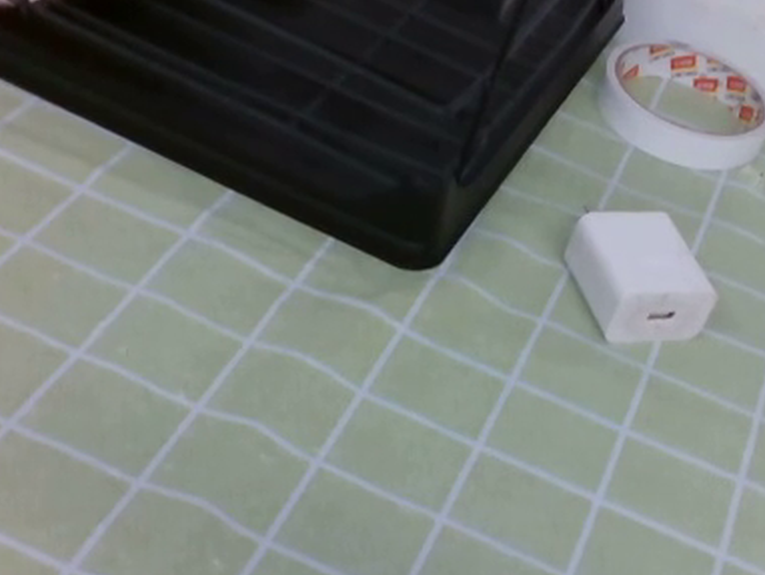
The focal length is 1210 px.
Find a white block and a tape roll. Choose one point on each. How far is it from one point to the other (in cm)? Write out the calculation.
White block: at (645, 289), depth: about 49.5 cm
Tape roll: at (685, 81), depth: about 66.8 cm
Offset in the image plane: about 14.0 cm
Depth offset = 66.8 - 49.5 = 17.3 cm
Distance = sqrt(offset in the image plane^2 + depth offset^2) = sqrt(14.0^2 + 17.3^2) = 22.3 cm
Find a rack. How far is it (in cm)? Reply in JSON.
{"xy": [357, 61], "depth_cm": 59.1}
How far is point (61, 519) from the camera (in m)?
0.388
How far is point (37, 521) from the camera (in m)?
0.385
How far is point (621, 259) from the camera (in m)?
0.505
